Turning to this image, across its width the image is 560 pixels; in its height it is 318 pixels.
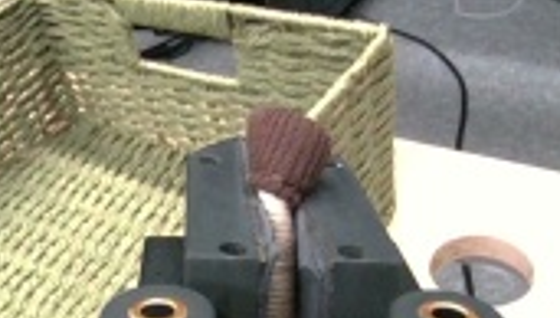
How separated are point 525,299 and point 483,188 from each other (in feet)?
0.264

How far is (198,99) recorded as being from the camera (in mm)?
431

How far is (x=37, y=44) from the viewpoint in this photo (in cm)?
46.5

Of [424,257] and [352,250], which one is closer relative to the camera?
[352,250]

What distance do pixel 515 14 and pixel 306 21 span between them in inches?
59.90

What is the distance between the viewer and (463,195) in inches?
16.36

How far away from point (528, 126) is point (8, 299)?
1.230 m

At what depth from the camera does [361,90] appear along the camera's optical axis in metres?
0.320

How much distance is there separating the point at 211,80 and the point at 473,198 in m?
0.162

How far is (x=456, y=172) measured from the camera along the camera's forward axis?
1.412ft

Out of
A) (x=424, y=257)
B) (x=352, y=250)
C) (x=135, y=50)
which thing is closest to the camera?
(x=352, y=250)

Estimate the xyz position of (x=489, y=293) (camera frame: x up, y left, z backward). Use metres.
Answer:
(-0.066, -0.102, -0.366)

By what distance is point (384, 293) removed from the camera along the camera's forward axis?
8.3cm

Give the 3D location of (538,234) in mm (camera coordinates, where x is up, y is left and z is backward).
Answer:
(-39, -132, -386)

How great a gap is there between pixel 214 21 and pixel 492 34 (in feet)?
4.695

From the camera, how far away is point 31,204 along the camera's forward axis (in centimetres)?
44.7

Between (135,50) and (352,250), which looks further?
(135,50)

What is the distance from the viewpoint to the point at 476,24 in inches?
68.54

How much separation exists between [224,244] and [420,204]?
343 millimetres

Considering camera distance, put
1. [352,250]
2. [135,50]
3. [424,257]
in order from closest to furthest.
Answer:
[352,250], [424,257], [135,50]

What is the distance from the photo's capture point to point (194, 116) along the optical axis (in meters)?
0.443

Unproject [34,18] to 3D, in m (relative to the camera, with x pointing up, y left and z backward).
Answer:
(0.093, 0.163, -0.455)
